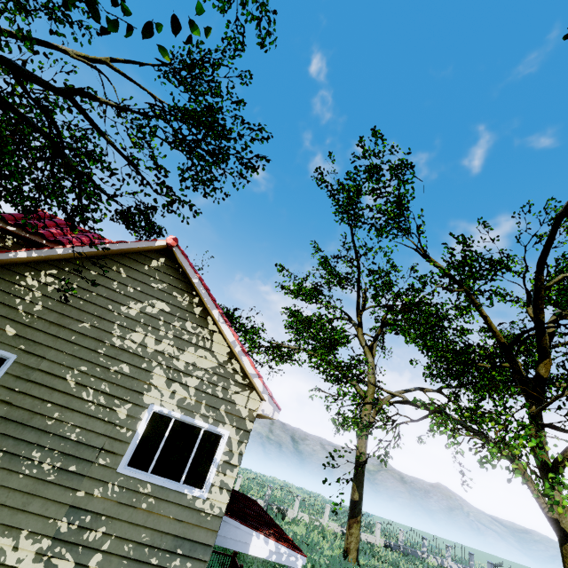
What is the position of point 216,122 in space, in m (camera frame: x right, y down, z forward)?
(-1.78, -4.28, 7.55)

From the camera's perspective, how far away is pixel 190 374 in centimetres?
719

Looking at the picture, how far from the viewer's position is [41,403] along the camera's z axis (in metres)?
6.04

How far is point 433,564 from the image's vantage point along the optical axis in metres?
29.5

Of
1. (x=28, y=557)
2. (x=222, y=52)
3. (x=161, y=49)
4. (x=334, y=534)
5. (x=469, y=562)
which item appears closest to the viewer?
(x=161, y=49)

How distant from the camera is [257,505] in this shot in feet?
40.1

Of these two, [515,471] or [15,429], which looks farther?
[515,471]

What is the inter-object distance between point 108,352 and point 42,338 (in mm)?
1416

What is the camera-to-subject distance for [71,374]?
21.0ft

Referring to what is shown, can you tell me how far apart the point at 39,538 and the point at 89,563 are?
1.03m

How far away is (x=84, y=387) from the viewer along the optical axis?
639cm

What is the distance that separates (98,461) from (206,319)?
148 inches

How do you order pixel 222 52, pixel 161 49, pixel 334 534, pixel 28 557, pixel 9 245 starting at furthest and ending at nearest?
1. pixel 334 534
2. pixel 222 52
3. pixel 9 245
4. pixel 28 557
5. pixel 161 49

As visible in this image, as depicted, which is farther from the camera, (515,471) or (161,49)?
(515,471)

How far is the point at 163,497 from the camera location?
20.0ft

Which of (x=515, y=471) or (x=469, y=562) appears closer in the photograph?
(x=515, y=471)

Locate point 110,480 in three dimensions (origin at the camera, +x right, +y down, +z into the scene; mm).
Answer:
(-3613, 4094, 5914)

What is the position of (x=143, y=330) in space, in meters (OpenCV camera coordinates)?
(-3.58, 1.19, 7.23)

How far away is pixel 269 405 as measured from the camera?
727cm

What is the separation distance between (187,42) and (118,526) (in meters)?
7.96

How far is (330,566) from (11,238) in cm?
2375

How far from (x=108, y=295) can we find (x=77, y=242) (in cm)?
218

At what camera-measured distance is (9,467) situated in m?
5.50
